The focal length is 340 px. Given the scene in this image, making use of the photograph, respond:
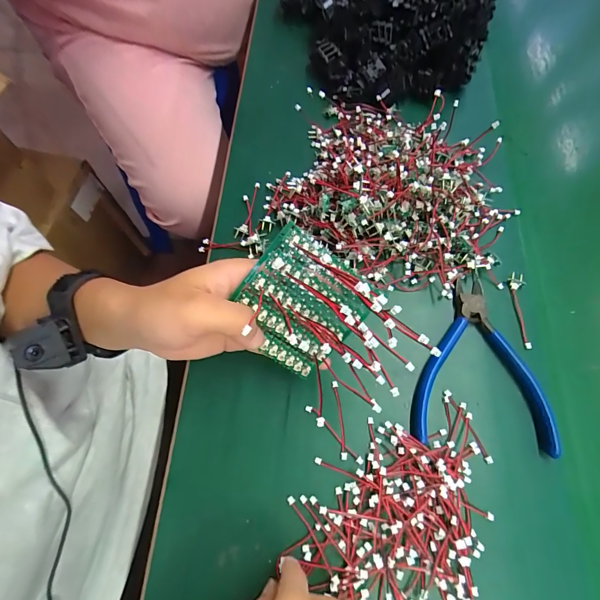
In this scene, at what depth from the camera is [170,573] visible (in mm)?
233

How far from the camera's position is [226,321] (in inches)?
8.11

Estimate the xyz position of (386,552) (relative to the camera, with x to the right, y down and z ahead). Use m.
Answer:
(0.058, 0.170, 0.231)

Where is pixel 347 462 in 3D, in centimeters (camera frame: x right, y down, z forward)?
(3.5, 12.0, 25.4)

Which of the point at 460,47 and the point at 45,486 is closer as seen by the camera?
the point at 45,486

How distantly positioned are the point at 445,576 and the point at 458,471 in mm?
65

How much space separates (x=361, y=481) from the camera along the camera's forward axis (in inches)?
9.75

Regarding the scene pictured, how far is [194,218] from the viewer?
551 mm

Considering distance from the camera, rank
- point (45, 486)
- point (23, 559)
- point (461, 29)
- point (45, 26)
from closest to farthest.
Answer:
1. point (23, 559)
2. point (45, 486)
3. point (461, 29)
4. point (45, 26)

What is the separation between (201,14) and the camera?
0.55m

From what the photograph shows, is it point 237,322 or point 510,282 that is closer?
point 237,322

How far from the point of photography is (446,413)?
0.27 metres

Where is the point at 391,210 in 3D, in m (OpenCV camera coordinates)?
(0.082, -0.080, 0.305)

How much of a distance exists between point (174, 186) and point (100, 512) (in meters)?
0.44

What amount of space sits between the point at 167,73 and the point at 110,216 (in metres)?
0.45

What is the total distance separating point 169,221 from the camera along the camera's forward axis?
1.870 feet

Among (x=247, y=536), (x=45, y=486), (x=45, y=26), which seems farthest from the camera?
(x=45, y=26)

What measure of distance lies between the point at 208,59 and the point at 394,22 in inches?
14.69

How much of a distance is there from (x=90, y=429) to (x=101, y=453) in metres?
0.03

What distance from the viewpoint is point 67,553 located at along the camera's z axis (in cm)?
33.8

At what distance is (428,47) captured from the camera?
1.217 feet

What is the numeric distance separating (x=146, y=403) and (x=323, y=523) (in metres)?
0.26

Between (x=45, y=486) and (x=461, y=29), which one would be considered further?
(x=461, y=29)
